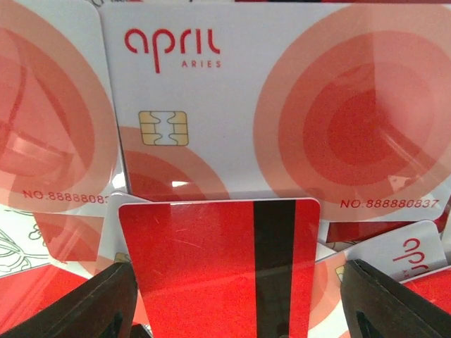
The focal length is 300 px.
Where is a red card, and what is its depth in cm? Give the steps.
Position in the image: (223, 253)
Edge pixels: (134, 268), (313, 268)
Span in pixels = 313 - 134 = 179 px
Real span ≈ 5.4 cm
Distance = focal length * real span / span in pixels = 300 * 5.4 / 179 = 9.1 cm
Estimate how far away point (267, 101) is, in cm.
6.9
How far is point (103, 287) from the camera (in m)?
0.075
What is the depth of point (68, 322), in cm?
6.1
